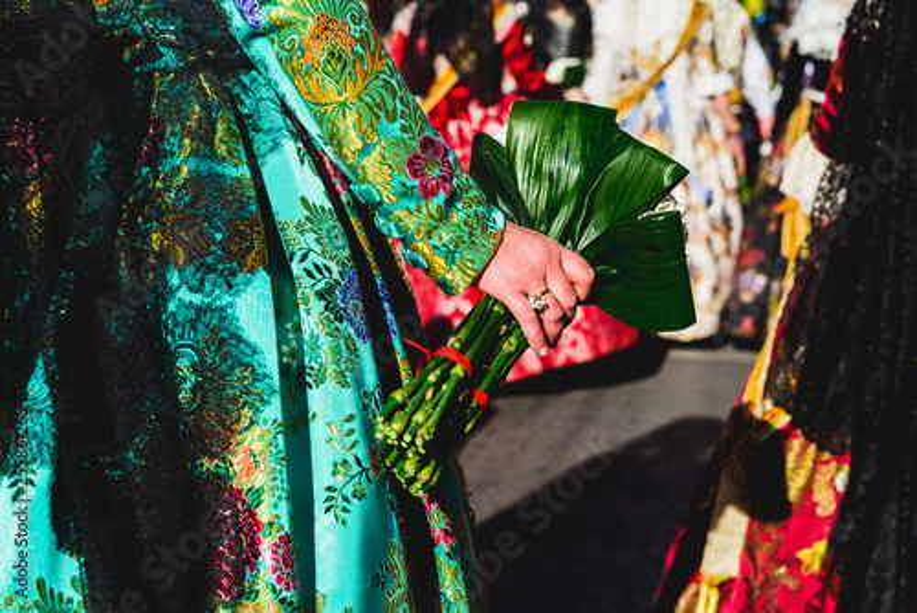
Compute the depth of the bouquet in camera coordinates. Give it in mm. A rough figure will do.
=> 1209
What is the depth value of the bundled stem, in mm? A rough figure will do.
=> 1104
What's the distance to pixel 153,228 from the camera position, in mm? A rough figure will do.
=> 1024
